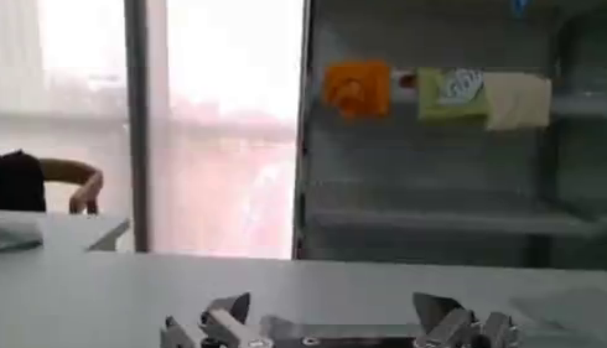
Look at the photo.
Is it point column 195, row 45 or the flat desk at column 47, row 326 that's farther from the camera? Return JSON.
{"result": "point column 195, row 45"}

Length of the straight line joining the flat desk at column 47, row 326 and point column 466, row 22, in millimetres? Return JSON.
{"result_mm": 1556}

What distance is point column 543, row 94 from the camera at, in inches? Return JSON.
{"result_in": 45.4}

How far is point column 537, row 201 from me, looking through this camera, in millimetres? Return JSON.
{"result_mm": 1459}

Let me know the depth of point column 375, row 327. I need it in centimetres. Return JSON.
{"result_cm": 46.0}

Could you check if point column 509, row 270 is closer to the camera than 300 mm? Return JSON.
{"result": false}

